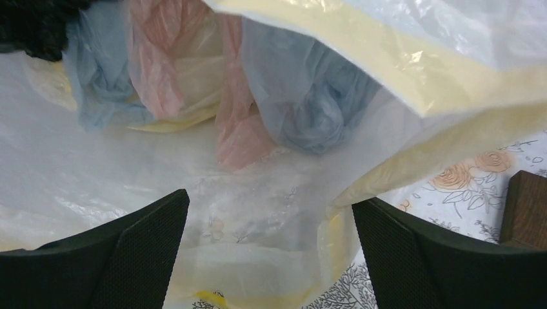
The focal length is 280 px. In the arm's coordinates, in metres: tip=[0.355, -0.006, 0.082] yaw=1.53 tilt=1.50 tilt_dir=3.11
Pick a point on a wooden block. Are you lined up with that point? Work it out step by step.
Wooden block: pixel (523, 234)
Going straight down, the gripper lands at: (282, 238)
Gap right in the picture: about 0.159 m
Gap up in the picture: about -0.008 m
Picture right, in the arm's axes = (cos(yaw), sin(yaw)) = (cos(1.53), sin(1.53)) = (0.041, 0.999)
Picture up, in the arm's axes = (-sin(yaw), cos(yaw)) = (-0.999, 0.041)
Move = gap right * picture right + gap up * picture up = 0.159 * (0.041, 0.999) + (-0.008) * (-0.999, 0.041) = (0.015, 0.159) m
New position = tip + move = (0.355, -0.006) + (0.015, 0.159) = (0.370, 0.153) m
Distance to move = sqrt(0.015^2 + 0.159^2) = 0.160 m
Lined up (within 0.02 m)? 0.160 >= 0.02, so no
